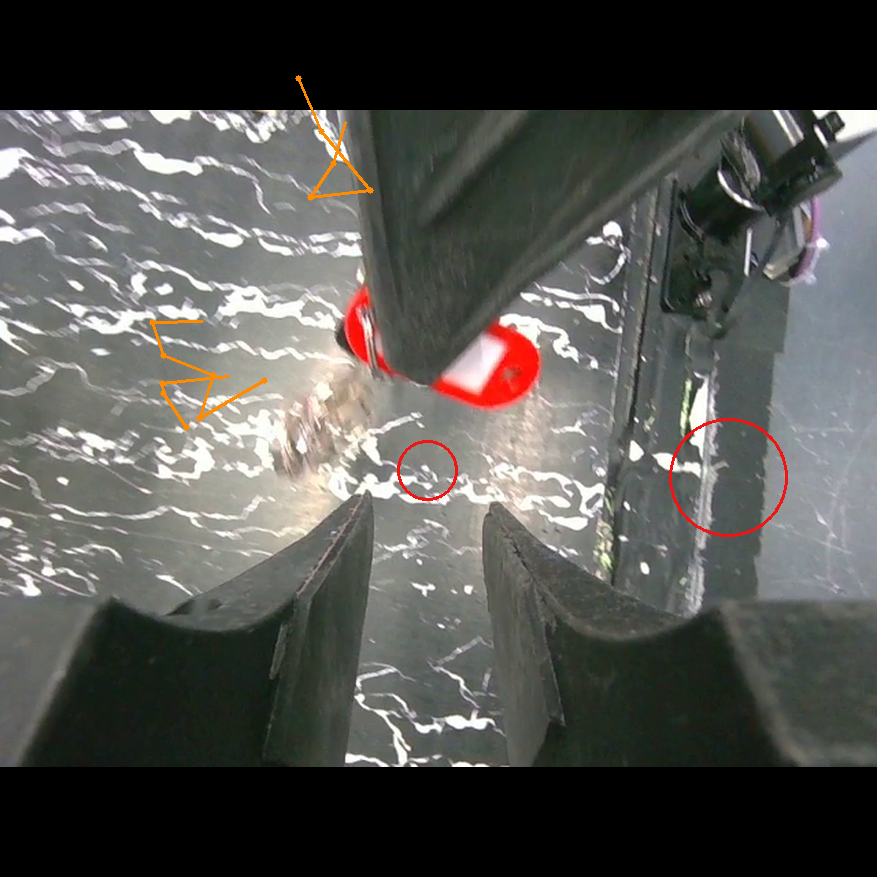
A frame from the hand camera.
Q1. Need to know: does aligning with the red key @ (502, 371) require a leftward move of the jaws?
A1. No.

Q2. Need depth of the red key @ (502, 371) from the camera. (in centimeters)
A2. Approximately 12.9 centimetres.

